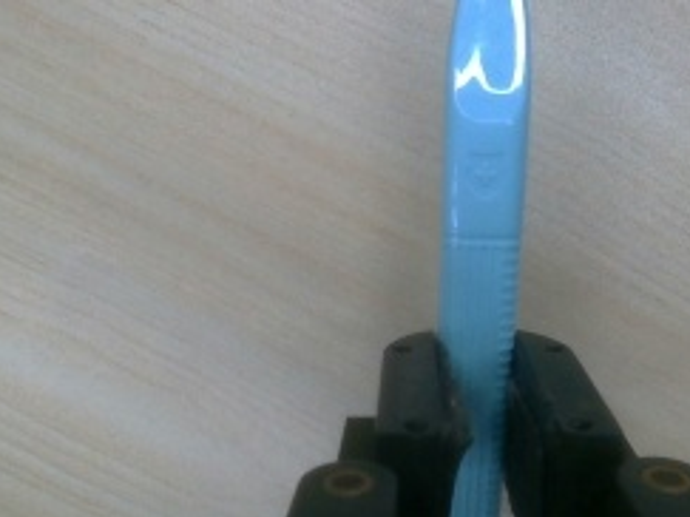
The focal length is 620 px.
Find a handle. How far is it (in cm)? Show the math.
Location: (475, 384)
Opposite edges: (441, 332), (512, 334)
Size in the image = √((512 - 441)² + (334 - 332)²) = 71 px
Real size ≈ 1.1 cm
Distance = focal length · real size / size in the image = 620 · 1.1 / 71 = 9.6 cm
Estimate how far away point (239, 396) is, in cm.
14.5
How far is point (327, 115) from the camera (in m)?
0.128
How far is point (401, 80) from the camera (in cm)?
12.5
